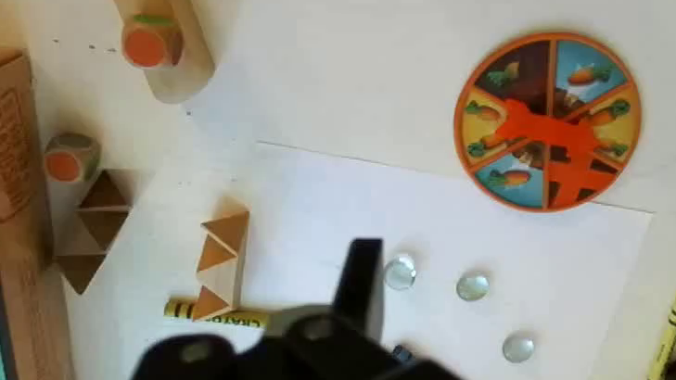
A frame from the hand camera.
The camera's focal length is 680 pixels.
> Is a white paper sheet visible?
Yes
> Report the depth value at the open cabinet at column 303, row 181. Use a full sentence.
I'd need a view that shows the open cabinet, and this one doesn't.
